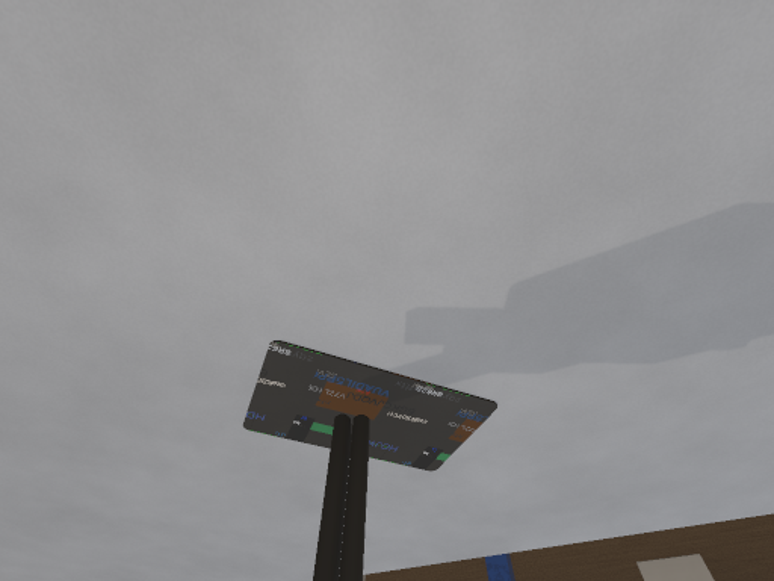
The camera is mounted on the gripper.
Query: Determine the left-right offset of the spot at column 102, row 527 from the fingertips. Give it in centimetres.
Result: 14.6cm left
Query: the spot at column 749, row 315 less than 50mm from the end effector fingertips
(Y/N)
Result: N
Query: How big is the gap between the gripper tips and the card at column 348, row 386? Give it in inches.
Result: 0.5in
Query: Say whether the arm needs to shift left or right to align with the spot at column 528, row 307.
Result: right
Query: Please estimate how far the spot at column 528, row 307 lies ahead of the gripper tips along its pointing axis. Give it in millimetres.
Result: 12mm
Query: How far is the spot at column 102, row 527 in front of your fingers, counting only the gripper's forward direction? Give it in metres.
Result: 0.012m
